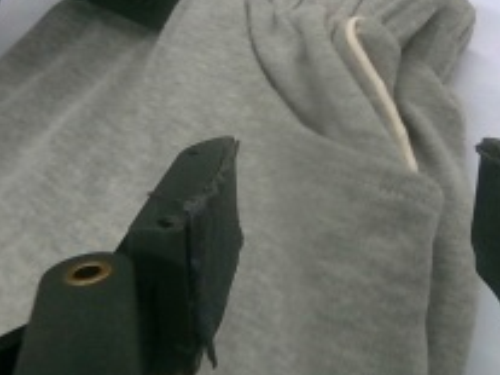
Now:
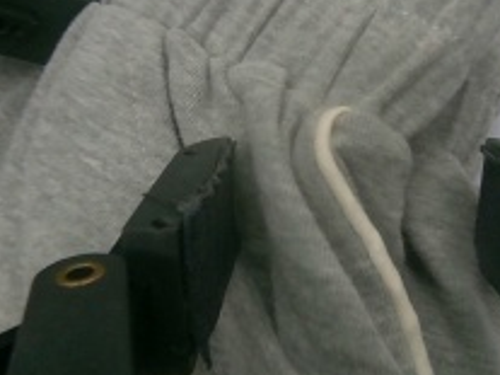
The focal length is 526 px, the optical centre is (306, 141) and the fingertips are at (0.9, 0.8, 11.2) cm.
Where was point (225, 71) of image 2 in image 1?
[286, 14]
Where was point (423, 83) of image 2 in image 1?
[407, 11]
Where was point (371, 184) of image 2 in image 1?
[377, 58]
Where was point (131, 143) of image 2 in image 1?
[227, 53]
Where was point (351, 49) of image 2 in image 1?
out of view
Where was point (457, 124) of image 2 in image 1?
[431, 50]
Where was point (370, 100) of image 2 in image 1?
[377, 16]
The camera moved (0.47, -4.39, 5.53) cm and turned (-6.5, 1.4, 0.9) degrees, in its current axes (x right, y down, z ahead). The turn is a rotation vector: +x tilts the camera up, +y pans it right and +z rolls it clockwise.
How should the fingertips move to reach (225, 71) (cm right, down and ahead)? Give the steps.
In image 1: (286, 14)
Lens distortion: small
Without the rotation = (286, 14) rotated by (6.5, -1.4, -0.9) degrees = (270, -51)
Parallax in y = -51 - 71 = -122 px
Pixels from centre = -51 - 141 = -192 px
Depth = (focal length * move down - pixels from centre * move ahead) / parallax = (526 * (-4.39) - (-192) * 5.53) / (-122) = (-2309.14 - (-1061.76)) / (-122) = -1247.38 / (-122) = 10.2 cm
Right of the camera = (x - centre x) * depth / focal length = (225 - 306) * 10.2 / 526 = -1.6 cm
Down from the camera = (y - centre y) * depth / focal length = (71 - 141) * 10.2 / 526 = -1.4 cm
Offset = (right, down, depth) - fingertips = (-1.6, -1.4, 10.2) - (0.9, 0.8, 11.2) = (-2.5, -2.2, -1.0) cm
If I closed now, would that point be between the fingertips? no
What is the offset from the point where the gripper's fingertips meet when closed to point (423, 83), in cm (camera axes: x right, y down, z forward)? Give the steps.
In image 1: (407, 11)
Lens distortion: small
Without the rotation = (407, 11) rotated by (6.5, -1.4, -0.9) degrees = (394, -55)
Parallax in y = -55 - 83 = -138 px
Pixels from centre = -55 - 141 = -196 px
Depth = (focal length * move down - pixels from centre * move ahead) / parallax = (526 * (-4.39) - (-196) * 5.53) / (-138) = (-2309.14 - (-1083.88)) / (-138) = -1225.26 / (-138) = 8.9 cm
Right of the camera = (x - centre x) * depth / focal length = (423 - 306) * 8.9 / 526 = 2.0 cm
Down from the camera = (y - centre y) * depth / focal length = (83 - 141) * 8.9 / 526 = -1.0 cm
Offset = (right, down, depth) - fingertips = (2.0, -1.0, 8.9) - (0.9, 0.8, 11.2) = (1.1, -1.8, -2.3) cm
If I closed now, would that point be between the fingertips? no
